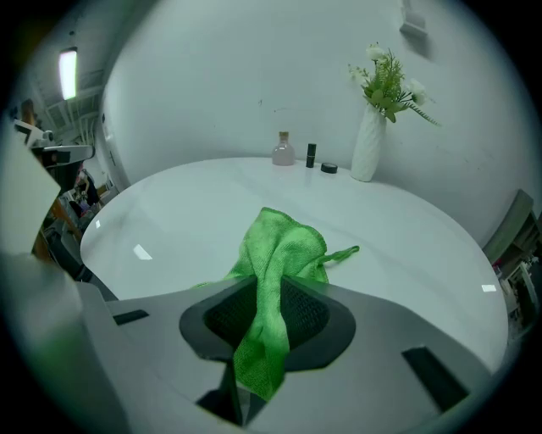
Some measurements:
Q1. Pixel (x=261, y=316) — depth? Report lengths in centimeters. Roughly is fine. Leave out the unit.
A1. 9

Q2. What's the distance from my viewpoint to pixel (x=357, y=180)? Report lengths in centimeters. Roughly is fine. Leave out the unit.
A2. 31

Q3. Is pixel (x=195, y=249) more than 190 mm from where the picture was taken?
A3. No

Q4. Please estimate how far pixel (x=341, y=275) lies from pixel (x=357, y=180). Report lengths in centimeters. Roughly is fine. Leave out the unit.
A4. 30

